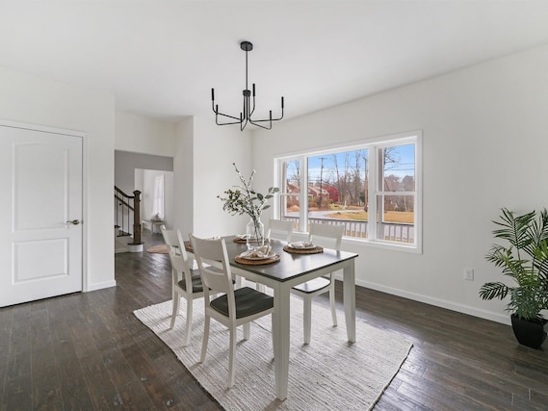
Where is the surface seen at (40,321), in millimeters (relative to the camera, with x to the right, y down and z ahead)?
(-2351, 1179, 2803)

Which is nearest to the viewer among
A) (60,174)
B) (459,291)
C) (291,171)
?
(459,291)

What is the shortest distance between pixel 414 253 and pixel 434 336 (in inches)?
41.9

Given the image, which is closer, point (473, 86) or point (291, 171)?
point (473, 86)

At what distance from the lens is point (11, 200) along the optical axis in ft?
10.3

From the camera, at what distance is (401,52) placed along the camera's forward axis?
8.28 ft

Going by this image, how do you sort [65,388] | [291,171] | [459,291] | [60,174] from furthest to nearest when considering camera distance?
[291,171] > [60,174] > [459,291] > [65,388]

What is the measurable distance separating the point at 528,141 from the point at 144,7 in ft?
11.5

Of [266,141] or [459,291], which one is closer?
[459,291]

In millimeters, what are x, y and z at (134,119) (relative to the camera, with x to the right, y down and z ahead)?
(-2369, -1462, 4650)

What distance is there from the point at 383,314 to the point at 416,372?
3.17 ft

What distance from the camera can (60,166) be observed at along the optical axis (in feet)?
11.3

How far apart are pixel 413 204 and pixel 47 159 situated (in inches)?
179

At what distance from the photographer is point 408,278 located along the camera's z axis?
3.26 meters

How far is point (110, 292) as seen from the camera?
11.9ft

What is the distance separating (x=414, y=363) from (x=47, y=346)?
3.00 m

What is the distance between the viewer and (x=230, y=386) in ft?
5.82

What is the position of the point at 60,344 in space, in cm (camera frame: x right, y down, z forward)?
(-183, 119, 237)

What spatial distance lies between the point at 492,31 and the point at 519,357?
2682mm

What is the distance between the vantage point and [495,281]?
2.62 metres

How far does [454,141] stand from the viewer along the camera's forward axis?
288cm

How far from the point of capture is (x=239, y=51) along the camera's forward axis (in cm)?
259
